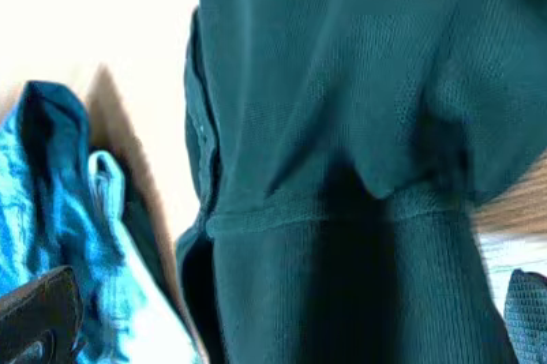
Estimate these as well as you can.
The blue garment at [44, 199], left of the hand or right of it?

left

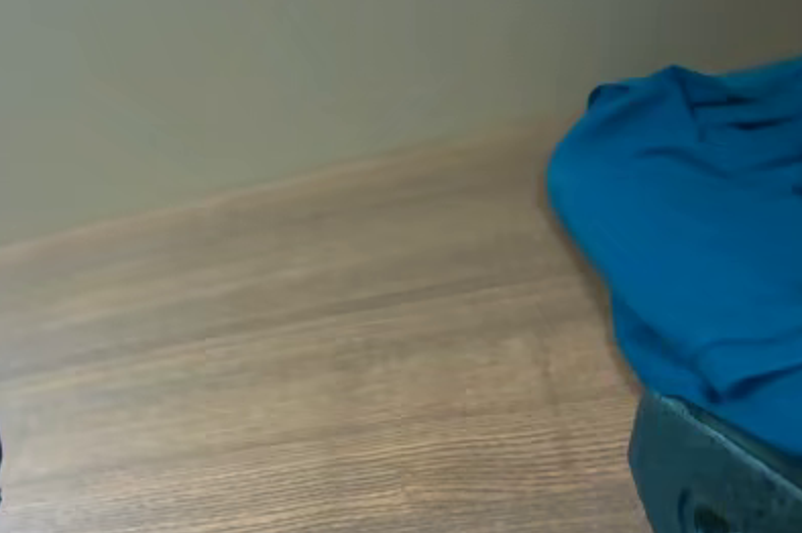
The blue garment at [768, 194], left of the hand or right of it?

right

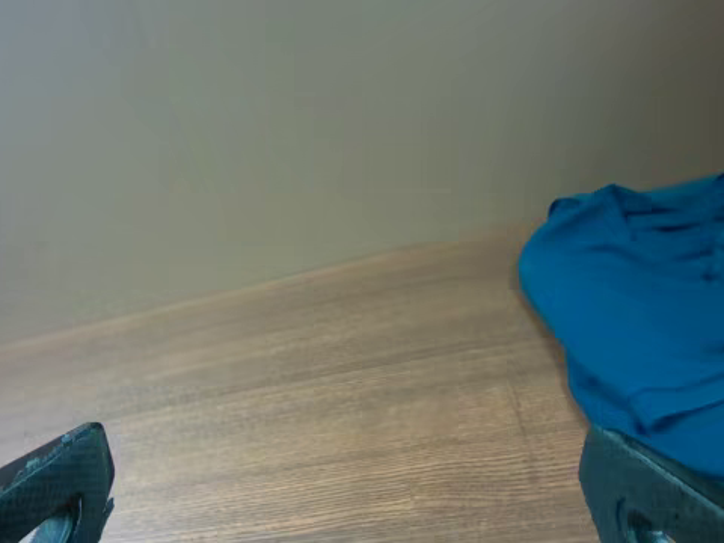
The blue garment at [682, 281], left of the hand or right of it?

right

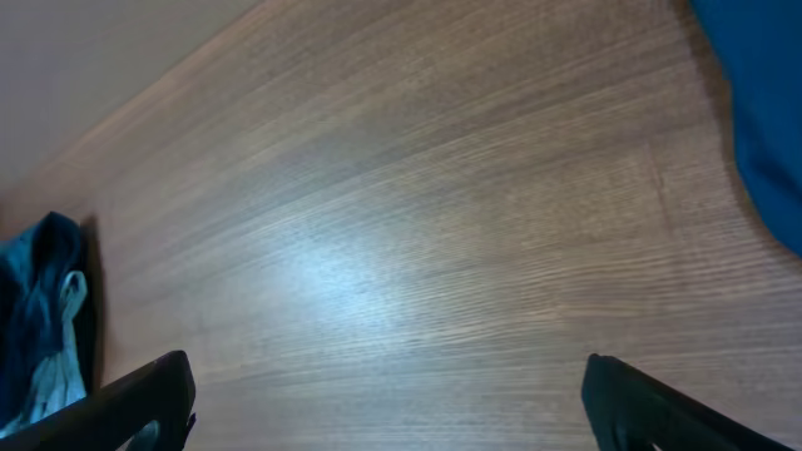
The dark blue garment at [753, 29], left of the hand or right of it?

right

